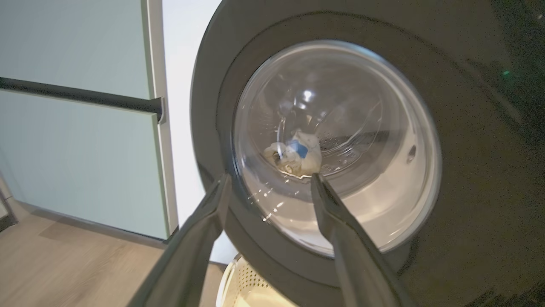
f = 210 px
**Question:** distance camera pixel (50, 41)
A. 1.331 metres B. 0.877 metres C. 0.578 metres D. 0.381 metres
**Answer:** D

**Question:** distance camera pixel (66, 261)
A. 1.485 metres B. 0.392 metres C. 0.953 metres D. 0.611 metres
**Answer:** D

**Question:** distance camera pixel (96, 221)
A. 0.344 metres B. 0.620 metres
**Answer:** B

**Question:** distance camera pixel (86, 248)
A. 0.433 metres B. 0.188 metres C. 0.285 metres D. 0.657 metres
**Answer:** D

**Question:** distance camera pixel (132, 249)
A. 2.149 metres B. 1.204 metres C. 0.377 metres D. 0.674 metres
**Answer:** D

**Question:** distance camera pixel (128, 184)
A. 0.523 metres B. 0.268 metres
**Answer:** A

